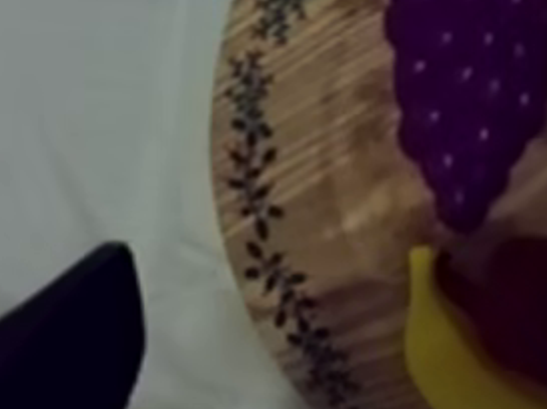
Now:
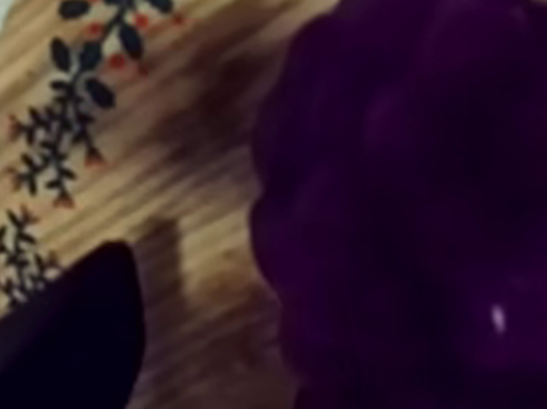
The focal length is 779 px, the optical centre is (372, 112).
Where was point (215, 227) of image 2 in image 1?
[364, 57]
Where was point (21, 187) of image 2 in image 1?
[256, 37]
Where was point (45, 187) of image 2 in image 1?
[271, 35]
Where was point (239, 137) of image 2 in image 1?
[380, 7]
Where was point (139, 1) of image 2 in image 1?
out of view
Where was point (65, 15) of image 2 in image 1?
out of view
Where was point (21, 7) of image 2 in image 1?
out of view
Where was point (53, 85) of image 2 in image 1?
out of view
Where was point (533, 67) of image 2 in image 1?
out of view
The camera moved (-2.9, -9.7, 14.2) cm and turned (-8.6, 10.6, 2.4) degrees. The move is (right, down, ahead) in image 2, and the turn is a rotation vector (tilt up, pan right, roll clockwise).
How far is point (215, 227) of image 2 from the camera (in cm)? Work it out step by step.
Match in image 1: (364, 57)
Lens distortion: small
Corrected for the turn = (364, 57) rotated by (8.6, -10.6, -2.4) degrees = (211, -62)
Shift in y = -62 − 227 = -289 px
Pixels from centre = -62 − 112 = -174 px
Depth = (focal length × move down − pixels from centre × move ahead) / shift = (779 × (-9.7) − (-174) × 14.2) / (-289) = (-7556.3 − (-2470.8)) / (-289) = -5085.5 / (-289) = 17.6 cm
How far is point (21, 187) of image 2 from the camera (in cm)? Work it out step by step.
Match in image 1: (256, 37)
Lens distortion: too large to triangulate
Estimated depth ≈ 17.3 cm
